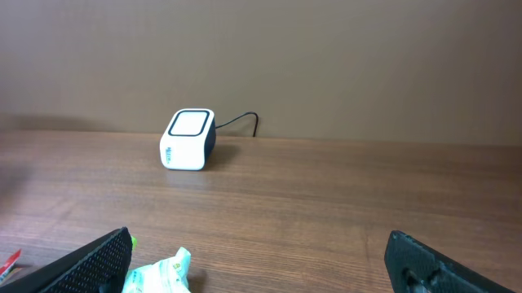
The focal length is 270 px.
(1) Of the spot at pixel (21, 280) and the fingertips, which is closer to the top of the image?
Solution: The fingertips.
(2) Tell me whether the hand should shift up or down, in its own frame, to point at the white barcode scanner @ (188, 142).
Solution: down
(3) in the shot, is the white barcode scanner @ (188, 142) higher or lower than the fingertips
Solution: Higher.
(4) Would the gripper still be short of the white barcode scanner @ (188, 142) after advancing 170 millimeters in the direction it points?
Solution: Yes.
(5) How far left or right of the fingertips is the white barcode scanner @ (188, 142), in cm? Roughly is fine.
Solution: left by 13
